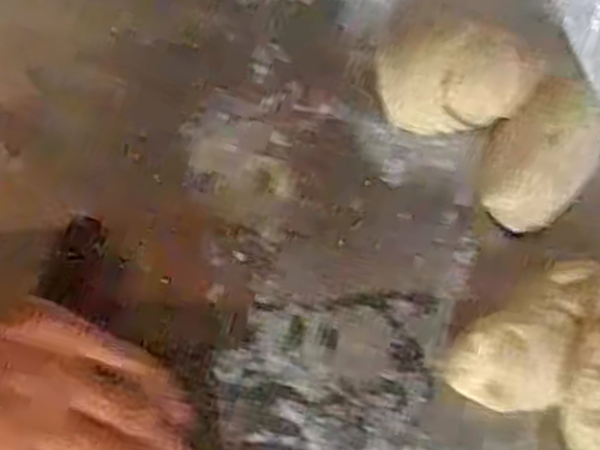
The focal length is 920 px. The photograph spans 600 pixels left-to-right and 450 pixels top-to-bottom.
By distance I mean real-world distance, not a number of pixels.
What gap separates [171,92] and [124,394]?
0.619ft

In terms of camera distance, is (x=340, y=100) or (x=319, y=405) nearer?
(x=319, y=405)

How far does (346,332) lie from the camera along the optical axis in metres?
0.452

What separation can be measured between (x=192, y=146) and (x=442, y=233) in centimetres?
14.2

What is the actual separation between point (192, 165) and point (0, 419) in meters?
0.173

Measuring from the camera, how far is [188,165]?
19.39 inches

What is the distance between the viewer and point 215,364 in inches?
17.46

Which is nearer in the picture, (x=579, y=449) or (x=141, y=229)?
(x=579, y=449)

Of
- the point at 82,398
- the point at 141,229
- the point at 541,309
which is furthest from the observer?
the point at 141,229

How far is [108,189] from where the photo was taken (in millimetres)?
486

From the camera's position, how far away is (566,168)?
0.461 meters

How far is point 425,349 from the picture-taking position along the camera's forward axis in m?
0.449

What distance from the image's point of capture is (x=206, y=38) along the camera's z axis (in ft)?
1.726

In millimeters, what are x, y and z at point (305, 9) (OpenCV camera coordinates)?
(3, -122, 519)

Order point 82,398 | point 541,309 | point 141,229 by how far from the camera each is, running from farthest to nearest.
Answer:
point 141,229, point 541,309, point 82,398

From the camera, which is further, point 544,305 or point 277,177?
point 277,177

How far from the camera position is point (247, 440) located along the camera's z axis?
0.432 meters

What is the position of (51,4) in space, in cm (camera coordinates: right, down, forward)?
(-14.7, -13.1, 54.0)

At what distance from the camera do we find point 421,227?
475 millimetres

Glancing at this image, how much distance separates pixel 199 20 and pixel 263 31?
0.040 meters

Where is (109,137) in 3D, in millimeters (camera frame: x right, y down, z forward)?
(-105, -48, 502)

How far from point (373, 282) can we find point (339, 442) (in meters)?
0.081

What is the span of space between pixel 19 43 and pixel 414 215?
247 millimetres
